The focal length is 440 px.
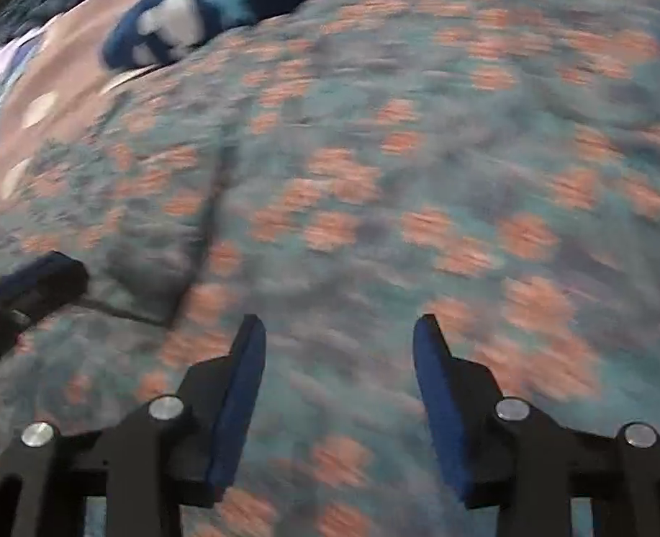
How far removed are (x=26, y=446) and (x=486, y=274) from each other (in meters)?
0.144

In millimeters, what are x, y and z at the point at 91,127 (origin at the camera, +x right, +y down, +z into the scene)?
(-220, -123, 350)

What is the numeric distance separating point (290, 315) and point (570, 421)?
11.2 cm

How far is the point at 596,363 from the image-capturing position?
0.116 meters

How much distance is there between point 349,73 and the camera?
239 mm

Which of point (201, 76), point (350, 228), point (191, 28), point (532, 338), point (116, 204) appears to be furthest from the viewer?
point (191, 28)

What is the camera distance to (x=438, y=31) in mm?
223

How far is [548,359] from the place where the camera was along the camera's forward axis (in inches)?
4.93

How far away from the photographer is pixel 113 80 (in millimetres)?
512

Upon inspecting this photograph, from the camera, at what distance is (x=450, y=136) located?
0.612 ft

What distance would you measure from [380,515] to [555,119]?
16.6cm

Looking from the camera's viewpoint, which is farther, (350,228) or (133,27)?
(133,27)

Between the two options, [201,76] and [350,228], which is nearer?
[350,228]

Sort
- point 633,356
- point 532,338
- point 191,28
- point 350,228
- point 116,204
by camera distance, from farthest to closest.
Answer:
point 191,28 → point 116,204 → point 350,228 → point 532,338 → point 633,356

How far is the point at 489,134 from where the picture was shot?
0.582 ft

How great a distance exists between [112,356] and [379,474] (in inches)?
5.51

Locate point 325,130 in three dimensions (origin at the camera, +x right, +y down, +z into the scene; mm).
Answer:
(-2, -71, 222)

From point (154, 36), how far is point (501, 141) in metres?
0.418

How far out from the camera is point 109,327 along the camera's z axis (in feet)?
0.698

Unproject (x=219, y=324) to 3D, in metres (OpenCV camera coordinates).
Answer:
(-0.047, 0.025, 0.188)

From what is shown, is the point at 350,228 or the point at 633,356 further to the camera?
the point at 350,228

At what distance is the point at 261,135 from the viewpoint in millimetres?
244
